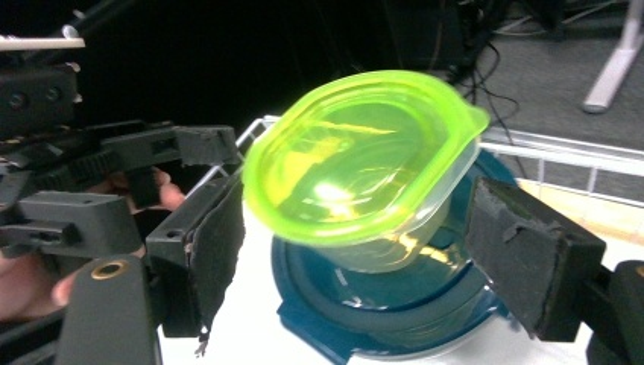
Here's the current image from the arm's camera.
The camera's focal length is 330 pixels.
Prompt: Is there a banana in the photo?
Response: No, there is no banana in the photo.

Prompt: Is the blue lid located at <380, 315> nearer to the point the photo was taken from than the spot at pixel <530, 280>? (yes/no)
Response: no

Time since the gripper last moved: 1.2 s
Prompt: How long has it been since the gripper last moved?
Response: It has been 1.2 seconds since the gripper last moved.

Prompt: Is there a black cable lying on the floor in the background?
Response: Yes, a black cable can be seen on the floor in the background.

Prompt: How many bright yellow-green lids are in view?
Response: There is one bright yellow-green lid in view.

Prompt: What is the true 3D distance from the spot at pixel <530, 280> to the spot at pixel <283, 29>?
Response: 151 centimetres

